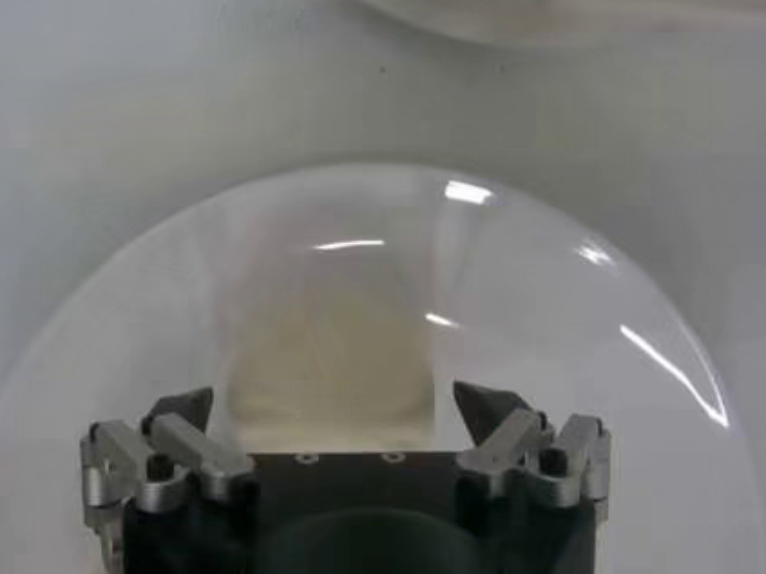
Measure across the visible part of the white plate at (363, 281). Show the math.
Real size ≈ 26.9 cm
Edge pixels: (15, 373), (714, 373)
Size in the image = 714 − 15 = 699 px
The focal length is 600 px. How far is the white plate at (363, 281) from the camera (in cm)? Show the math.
Depth = focal length × real size / size in the image = 600 × 26.9 / 699 = 23.1 cm
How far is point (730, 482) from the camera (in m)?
0.24
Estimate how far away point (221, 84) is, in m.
0.24
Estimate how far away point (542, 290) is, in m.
0.24
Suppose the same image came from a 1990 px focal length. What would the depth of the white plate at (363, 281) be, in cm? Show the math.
Depth = focal length × real size / size in the image = 1990 × 26.9 / 699 = 76.6 cm
